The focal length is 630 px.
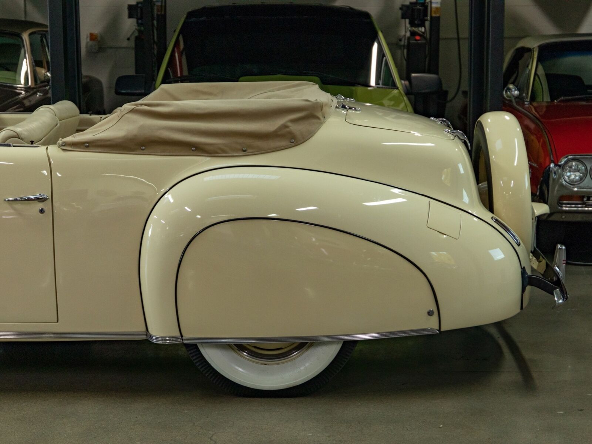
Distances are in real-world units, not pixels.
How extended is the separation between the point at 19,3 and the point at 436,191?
870cm

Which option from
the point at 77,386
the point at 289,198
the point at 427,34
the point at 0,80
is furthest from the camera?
the point at 427,34

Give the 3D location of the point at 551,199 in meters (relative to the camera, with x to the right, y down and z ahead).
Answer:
(1.68, -0.15, 4.10)

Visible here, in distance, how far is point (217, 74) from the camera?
4352mm

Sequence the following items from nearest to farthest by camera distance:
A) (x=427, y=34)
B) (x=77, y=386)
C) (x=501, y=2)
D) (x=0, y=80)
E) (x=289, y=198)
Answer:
1. (x=289, y=198)
2. (x=77, y=386)
3. (x=501, y=2)
4. (x=0, y=80)
5. (x=427, y=34)

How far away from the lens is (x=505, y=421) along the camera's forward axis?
92.7 inches

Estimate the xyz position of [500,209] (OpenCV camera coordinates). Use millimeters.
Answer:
(832, -51, 2553)

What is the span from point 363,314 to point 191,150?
883mm

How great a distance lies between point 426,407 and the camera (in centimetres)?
246

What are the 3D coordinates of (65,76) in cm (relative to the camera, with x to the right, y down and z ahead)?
(-130, -82, 353)

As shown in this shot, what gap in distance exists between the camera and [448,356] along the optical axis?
9.67ft

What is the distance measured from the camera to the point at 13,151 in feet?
7.73

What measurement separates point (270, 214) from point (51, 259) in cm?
84

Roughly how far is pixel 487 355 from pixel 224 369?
1276 mm

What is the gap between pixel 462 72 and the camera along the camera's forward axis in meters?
9.24

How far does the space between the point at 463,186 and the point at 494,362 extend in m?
0.94

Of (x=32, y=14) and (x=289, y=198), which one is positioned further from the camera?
(x=32, y=14)

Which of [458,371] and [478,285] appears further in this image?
[458,371]

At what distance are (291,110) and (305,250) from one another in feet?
1.82

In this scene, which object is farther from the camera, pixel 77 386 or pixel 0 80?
pixel 0 80

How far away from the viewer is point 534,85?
514 centimetres

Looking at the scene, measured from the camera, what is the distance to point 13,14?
917 centimetres

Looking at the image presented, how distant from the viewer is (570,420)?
2.36m
